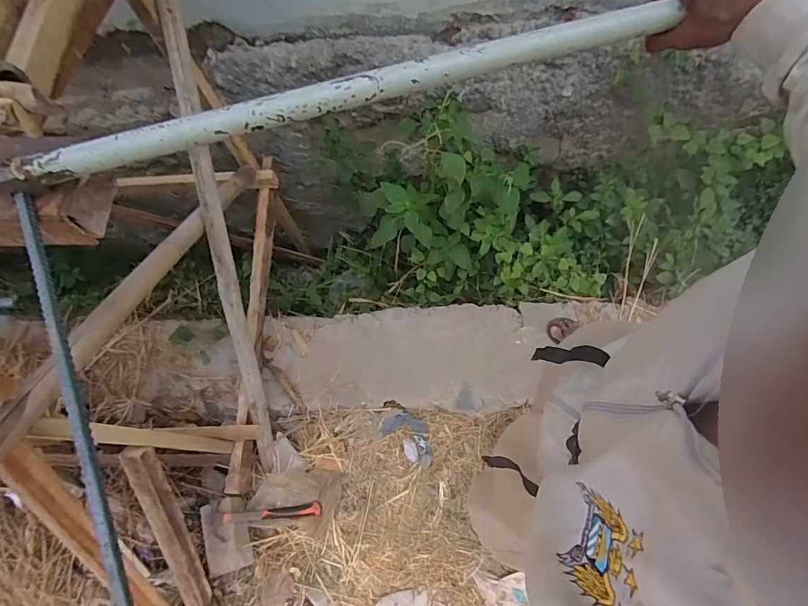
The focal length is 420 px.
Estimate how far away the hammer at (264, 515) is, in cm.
134.4
